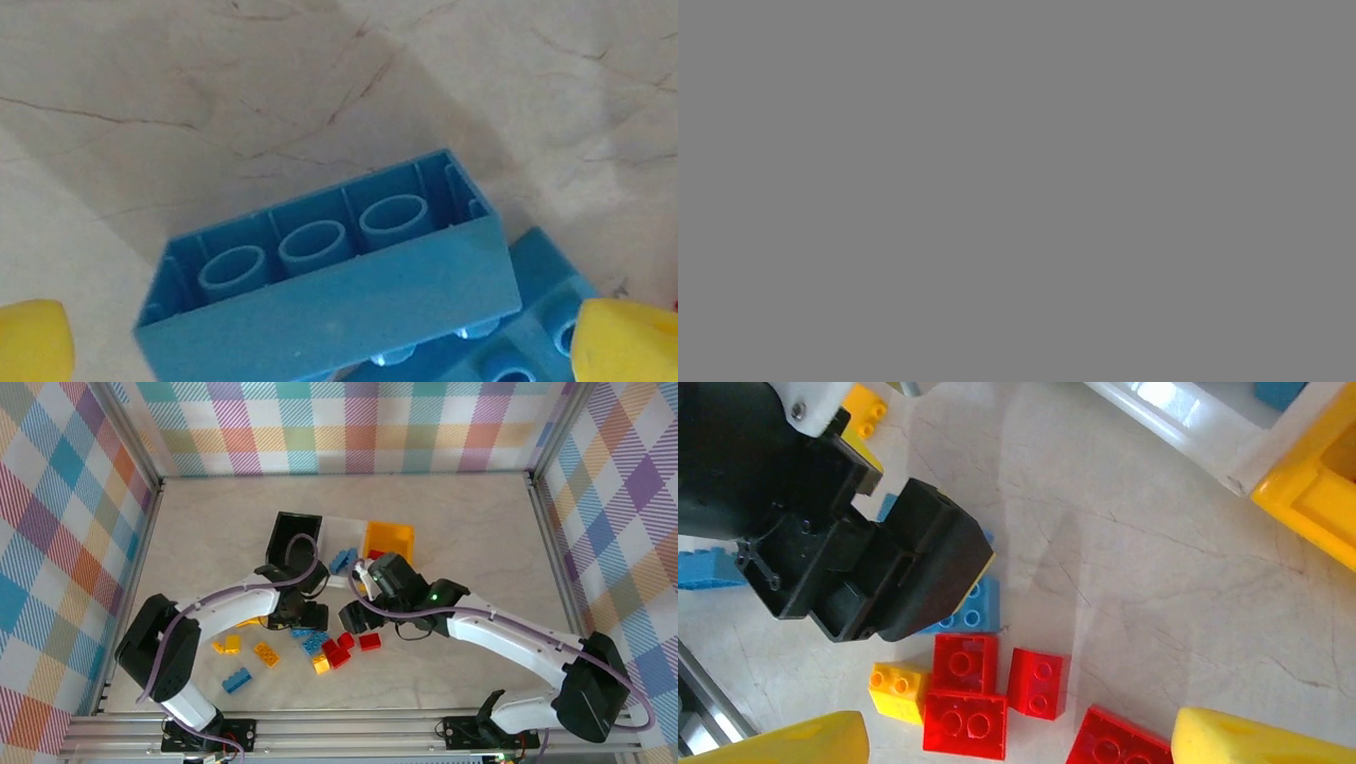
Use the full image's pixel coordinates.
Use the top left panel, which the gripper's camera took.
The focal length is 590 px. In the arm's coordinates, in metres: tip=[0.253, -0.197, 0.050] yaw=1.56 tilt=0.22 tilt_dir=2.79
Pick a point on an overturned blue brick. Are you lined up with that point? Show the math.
Overturned blue brick: at (327, 294)
Going straight down, the gripper lands at: (320, 313)
Gap right in the picture ≈ 0.001 m
Gap up in the picture ≈ 0.004 m
Picture right, in the arm's axes = (cos(yaw), sin(yaw)) = (cos(1.56), sin(1.56)) = (0.011, 1.000)
Picture up, in the arm's axes = (-sin(yaw), cos(yaw)) = (-1.000, 0.011)
Move = gap right * picture right + gap up * picture up = 0.001 * (0.011, 1.000) + 0.004 * (-1.000, 0.011) = (-0.004, 0.001) m
Target = tip + move = (0.253, -0.197) + (-0.004, 0.001) = (0.249, -0.196) m
Distance to move = sqrt((-0.004)^2 + 0.001^2) = 0.004 m
Lined up (within 0.02 m)? 0.004 < 0.02, so yes
